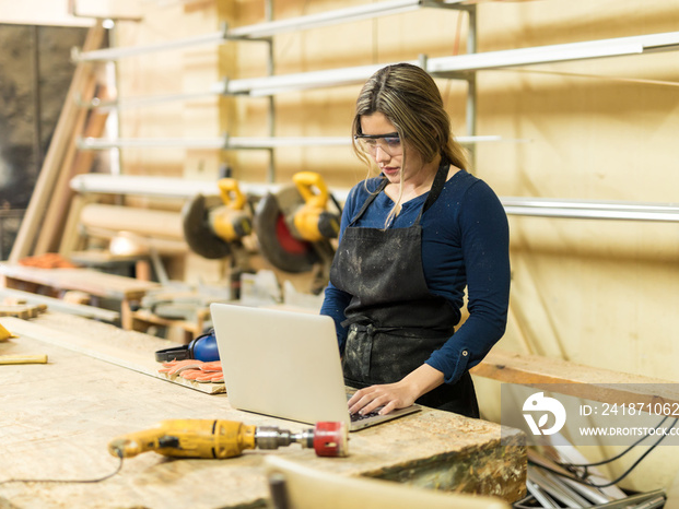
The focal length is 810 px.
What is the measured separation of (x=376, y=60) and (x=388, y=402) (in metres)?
2.38

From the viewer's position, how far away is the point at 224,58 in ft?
14.5

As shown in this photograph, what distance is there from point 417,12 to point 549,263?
4.06 ft

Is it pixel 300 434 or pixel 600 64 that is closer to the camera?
pixel 300 434

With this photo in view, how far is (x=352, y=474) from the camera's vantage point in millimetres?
1244

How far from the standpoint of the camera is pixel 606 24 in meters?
2.75

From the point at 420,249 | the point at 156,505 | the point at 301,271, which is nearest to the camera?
the point at 156,505

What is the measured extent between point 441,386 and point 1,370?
1075 mm

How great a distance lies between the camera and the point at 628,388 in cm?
233

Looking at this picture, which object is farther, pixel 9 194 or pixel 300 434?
pixel 9 194

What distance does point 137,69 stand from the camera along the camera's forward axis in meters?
5.23

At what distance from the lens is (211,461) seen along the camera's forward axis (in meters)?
1.33

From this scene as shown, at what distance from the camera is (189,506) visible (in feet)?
3.74

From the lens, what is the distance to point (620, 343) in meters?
2.81

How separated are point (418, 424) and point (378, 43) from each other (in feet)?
8.04

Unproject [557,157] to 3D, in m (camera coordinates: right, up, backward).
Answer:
(0.79, 0.35, -2.94)

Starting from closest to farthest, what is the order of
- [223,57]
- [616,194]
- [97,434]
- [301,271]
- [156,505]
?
[156,505] → [97,434] → [616,194] → [301,271] → [223,57]

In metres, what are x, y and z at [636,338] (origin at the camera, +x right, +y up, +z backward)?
(1.01, -0.28, -2.76)

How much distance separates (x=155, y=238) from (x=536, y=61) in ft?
9.79

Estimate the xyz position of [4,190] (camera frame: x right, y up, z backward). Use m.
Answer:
(-2.13, 0.41, -5.12)

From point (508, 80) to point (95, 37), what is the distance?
10.3ft

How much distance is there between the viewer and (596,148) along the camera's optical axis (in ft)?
9.21
